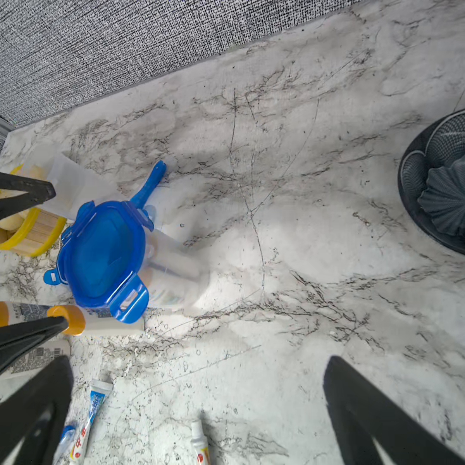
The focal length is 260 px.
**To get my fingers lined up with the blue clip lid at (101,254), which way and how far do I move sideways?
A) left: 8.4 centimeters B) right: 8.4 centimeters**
A)

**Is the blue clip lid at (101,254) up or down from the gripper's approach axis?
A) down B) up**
A)

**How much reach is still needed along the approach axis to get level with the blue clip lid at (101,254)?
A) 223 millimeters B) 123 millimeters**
B)

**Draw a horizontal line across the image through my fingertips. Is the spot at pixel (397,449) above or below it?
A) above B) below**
B)

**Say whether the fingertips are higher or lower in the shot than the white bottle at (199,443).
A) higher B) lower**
A)

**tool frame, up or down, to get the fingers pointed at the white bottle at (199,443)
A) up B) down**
B)

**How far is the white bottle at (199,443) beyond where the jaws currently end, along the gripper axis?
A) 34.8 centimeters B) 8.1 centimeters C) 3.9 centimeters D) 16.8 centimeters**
B)

